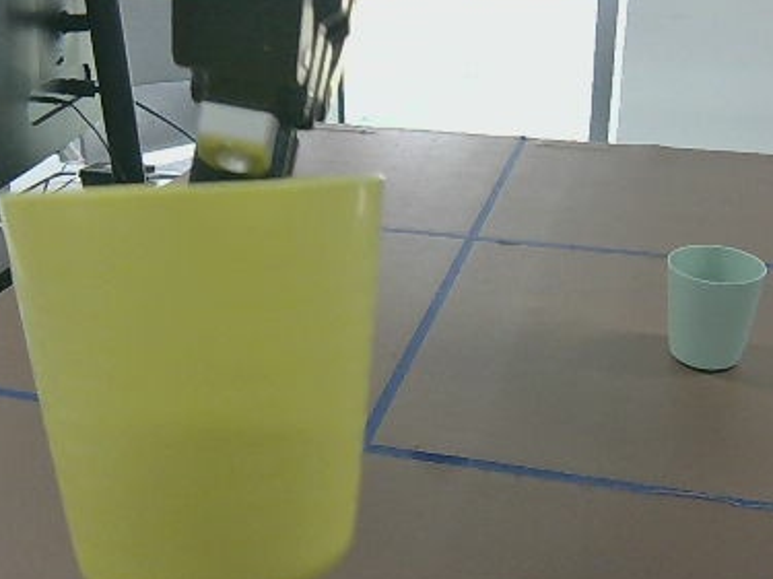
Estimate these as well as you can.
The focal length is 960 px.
1. Estimate the distance from the camera to the green cup at pixel column 714, row 283.
(A) 40 centimetres (B) 74 centimetres
B
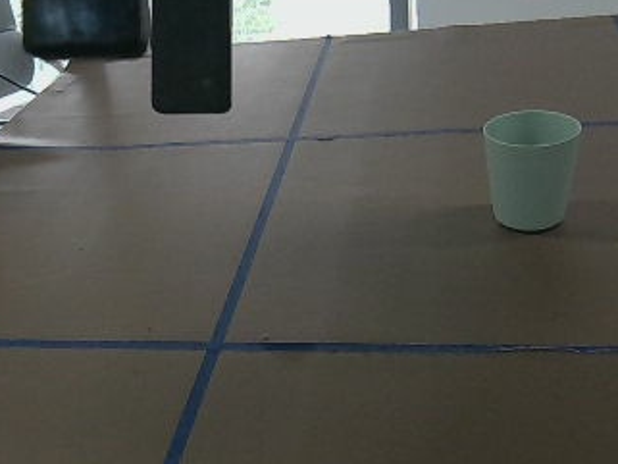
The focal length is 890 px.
2. Estimate the distance from the camera to the green cup at pixel column 530, row 143.
(A) 140 centimetres (B) 43 centimetres (C) 77 centimetres
C
